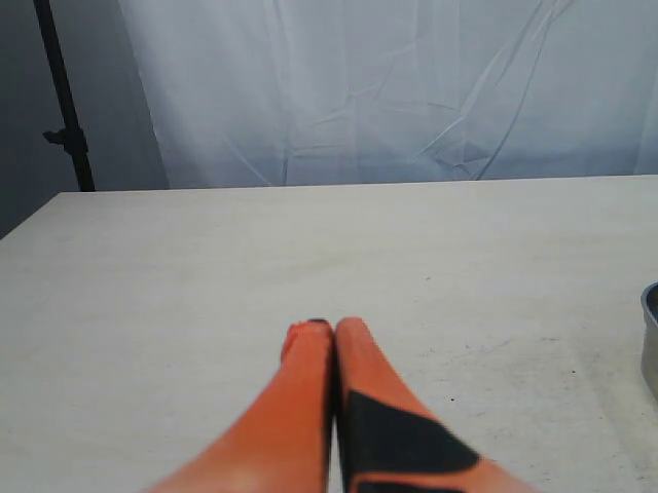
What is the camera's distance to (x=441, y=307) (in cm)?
44.9

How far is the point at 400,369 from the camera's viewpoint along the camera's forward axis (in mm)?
386

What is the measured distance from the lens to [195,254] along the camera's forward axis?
555 millimetres

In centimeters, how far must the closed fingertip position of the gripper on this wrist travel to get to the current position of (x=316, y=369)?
2.9

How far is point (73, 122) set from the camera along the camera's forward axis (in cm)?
71.5

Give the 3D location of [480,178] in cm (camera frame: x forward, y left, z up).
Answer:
(74.3, -22.5, 6.6)

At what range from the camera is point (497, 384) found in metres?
0.367

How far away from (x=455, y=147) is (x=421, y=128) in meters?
0.058

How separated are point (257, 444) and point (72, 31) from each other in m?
0.747

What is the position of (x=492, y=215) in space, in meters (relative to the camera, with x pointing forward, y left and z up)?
(0.595, -0.194, 0.010)

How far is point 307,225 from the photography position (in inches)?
23.60

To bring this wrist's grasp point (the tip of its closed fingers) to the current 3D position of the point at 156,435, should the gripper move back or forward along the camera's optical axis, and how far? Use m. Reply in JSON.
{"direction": "forward", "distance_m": 0.227}

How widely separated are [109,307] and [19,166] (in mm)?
508

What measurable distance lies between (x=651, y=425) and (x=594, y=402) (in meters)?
0.034

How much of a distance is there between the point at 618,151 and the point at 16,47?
87.5 cm

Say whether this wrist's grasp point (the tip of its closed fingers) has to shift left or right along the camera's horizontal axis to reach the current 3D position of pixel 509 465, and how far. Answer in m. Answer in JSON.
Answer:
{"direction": "right", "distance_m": 0.109}

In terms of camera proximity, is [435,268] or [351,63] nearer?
[435,268]

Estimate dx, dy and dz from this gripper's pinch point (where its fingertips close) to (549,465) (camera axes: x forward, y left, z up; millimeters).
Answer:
(190, -133, -115)

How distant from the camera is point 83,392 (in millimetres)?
385

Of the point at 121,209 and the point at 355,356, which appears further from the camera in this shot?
the point at 121,209

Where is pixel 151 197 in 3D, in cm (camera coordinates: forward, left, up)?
(69.8, 24.1, 3.6)

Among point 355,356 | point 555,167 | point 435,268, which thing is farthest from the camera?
point 555,167

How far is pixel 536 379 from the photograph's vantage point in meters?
0.370

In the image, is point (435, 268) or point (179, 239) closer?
point (435, 268)

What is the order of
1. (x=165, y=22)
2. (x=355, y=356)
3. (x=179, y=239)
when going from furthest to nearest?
(x=165, y=22)
(x=179, y=239)
(x=355, y=356)

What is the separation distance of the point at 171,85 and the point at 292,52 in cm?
17.7

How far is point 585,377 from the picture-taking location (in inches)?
14.53
